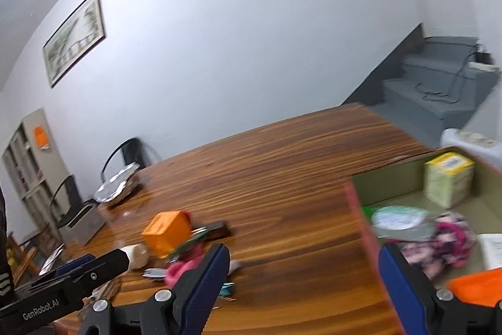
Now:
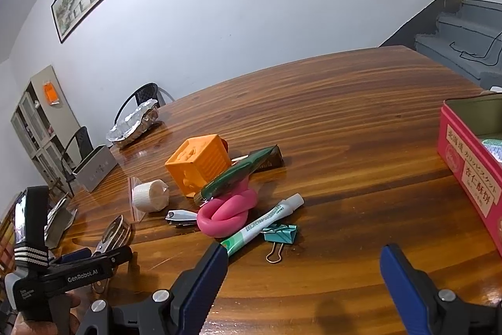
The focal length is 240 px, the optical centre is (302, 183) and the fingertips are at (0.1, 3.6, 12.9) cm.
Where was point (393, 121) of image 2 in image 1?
[323, 191]
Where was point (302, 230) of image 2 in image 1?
[237, 285]
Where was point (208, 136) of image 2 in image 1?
[174, 212]
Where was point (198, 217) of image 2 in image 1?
[166, 275]
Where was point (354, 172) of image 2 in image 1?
[283, 239]
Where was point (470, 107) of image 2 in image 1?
[381, 175]
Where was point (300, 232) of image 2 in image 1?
[235, 287]
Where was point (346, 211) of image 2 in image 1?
[268, 272]
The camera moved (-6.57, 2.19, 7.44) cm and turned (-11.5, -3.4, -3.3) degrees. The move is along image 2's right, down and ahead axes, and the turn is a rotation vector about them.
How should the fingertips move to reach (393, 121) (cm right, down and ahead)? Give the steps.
Same point in image 1: (323, 191)
Lens distortion: too large to triangulate
Depth ≈ 29.8 cm
Right of the camera ≈ 12.2 cm
Down from the camera ≈ -8.3 cm
From the fingertips = (right, down, depth) - fingertips = (12.2, -8.3, 29.8) - (0.1, 3.6, 12.9) = (12.1, -11.9, 16.9) cm
If I closed now, would that point be between the fingertips? no
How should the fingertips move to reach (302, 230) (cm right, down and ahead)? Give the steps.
Same point in image 1: (237, 285)
Lens distortion: too large to triangulate
Depth ≈ 20.3 cm
Right of the camera = (x - centre x) × depth / focal length = (302 - 302) × 20.3 / 240 = 0.0 cm
Down from the camera = (y - centre y) × depth / focal length = (230 - 183) × 20.3 / 240 = 4.0 cm
From the fingertips = (right, down, depth) - fingertips = (0.0, 4.0, 20.3) - (0.1, 3.6, 12.9) = (-0.1, 0.4, 7.4) cm
If I closed now, would that point be between the fingertips? no
